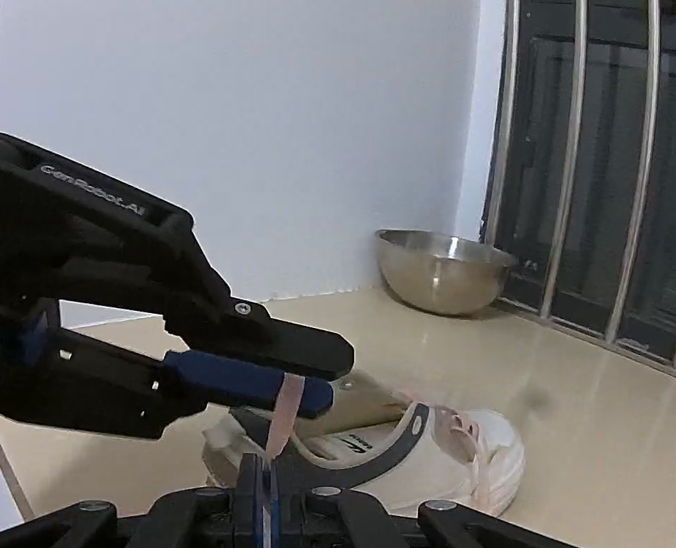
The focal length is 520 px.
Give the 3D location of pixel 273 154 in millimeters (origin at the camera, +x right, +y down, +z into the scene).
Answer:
(-86, -166, 717)

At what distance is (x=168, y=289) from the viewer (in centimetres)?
15.9

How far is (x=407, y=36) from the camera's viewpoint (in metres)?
0.85

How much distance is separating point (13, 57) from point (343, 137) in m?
0.49

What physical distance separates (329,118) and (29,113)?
43.2 centimetres

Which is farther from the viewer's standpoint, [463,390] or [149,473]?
[463,390]

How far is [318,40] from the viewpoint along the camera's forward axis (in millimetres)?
721

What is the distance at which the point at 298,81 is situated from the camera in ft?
2.35

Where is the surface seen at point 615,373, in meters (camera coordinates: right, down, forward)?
(0.408, 0.129, 0.688)

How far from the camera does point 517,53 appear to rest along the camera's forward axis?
92.0 cm

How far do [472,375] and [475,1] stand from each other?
0.79 meters

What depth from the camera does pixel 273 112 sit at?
69.9 cm

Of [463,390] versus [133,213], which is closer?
[133,213]

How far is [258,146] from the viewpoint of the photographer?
2.284ft

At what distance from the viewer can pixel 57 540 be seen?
69 millimetres

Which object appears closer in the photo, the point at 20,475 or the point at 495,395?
the point at 20,475

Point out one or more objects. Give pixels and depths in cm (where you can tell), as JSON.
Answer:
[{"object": "pink lace", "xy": [283, 422]}, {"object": "metal railing", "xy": [652, 135], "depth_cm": 72.6}, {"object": "white sneaker", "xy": [419, 457]}, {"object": "steel bowl", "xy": [444, 272], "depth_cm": 79.4}]

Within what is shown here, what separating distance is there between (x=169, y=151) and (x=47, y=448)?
1.274ft
